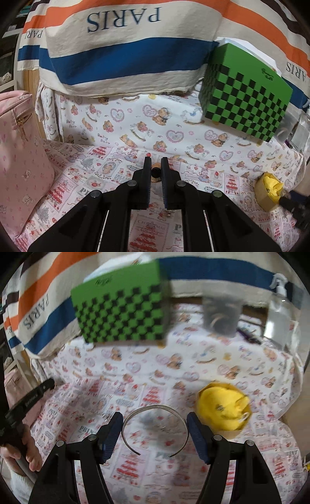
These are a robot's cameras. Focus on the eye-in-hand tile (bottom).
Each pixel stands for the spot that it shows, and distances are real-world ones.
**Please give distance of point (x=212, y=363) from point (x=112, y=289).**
22.7 cm

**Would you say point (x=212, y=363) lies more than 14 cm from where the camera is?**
yes

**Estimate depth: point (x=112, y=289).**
13.5 cm

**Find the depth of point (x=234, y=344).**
17.8 cm

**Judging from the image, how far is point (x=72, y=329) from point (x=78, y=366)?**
12.3 cm

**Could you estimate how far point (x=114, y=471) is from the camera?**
15.5 cm

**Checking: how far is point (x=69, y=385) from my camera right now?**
36.2 cm

